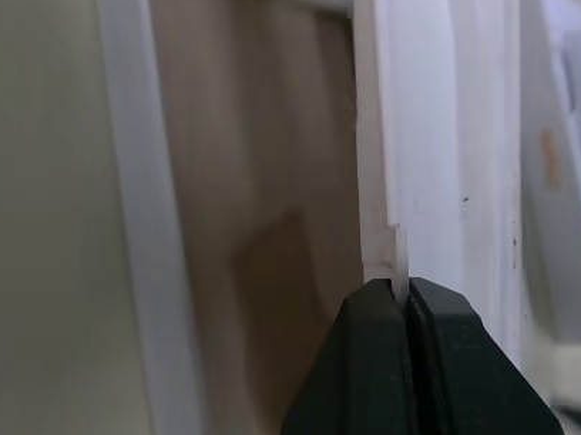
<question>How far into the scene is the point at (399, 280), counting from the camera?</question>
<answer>about 3.5 inches</answer>
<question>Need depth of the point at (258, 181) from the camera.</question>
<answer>about 6.2 inches</answer>
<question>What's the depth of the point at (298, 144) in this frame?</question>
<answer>about 6.7 inches</answer>
